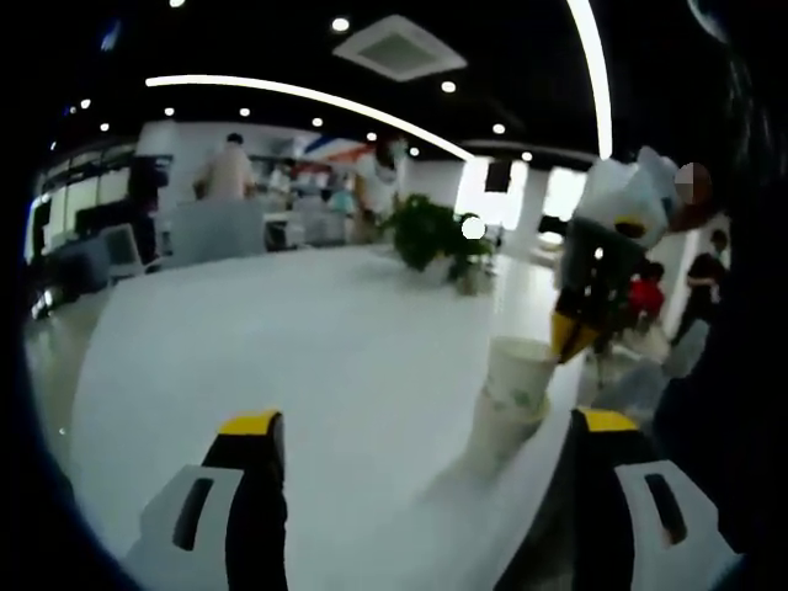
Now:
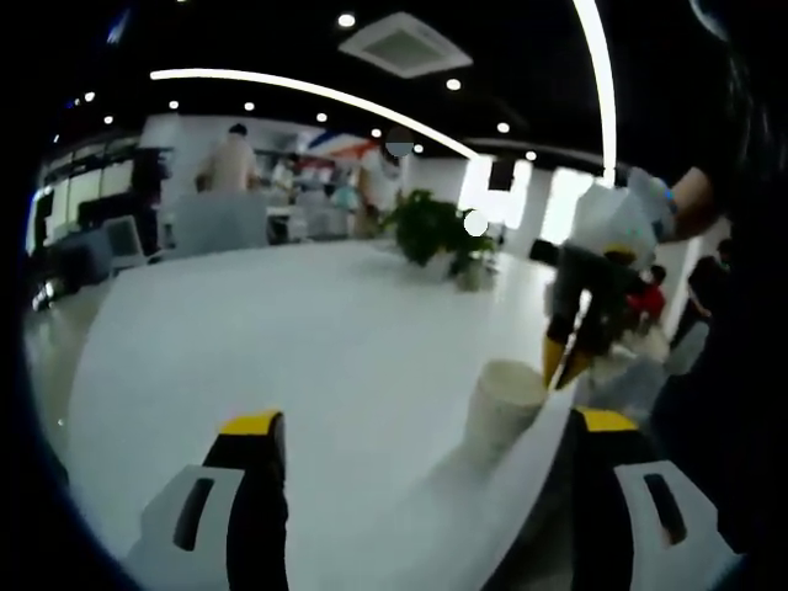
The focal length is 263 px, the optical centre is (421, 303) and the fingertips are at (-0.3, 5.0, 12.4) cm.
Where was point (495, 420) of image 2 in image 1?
[499, 429]
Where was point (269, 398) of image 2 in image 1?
[268, 400]
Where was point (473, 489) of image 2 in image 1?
[476, 496]
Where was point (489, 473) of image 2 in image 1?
[492, 481]
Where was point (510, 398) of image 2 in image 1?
[514, 404]
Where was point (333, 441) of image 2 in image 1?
[335, 450]
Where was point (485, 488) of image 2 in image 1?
[489, 495]
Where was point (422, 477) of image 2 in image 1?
[425, 484]
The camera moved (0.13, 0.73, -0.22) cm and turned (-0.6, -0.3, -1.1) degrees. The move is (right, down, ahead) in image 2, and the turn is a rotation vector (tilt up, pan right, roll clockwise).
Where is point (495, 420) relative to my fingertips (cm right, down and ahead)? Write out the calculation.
Same point in image 1: (499, 429)
Lens distortion: too large to triangulate
Depth by eye ≈ 21.8 cm
Right of the camera ≈ 6.9 cm
Down from the camera ≈ 10.7 cm
From the fingertips = (right, down, depth) - fingertips = (6.9, 10.7, 21.8) - (-0.3, 5.0, 12.4) = (7.2, 5.7, 9.4) cm
Would closing now pinch that exact spot? no
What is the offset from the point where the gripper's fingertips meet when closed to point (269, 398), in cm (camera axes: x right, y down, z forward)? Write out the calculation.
Same point in image 1: (268, 400)
Lens distortion: too large to triangulate
Depth by eye ≈ 28.7 cm
Right of the camera ≈ -20.0 cm
Down from the camera ≈ 12.5 cm
From the fingertips = (right, down, depth) - fingertips = (-20.0, 12.5, 28.7) - (-0.3, 5.0, 12.4) = (-19.7, 7.5, 16.3) cm
Would closing now pinch that exact spot? no
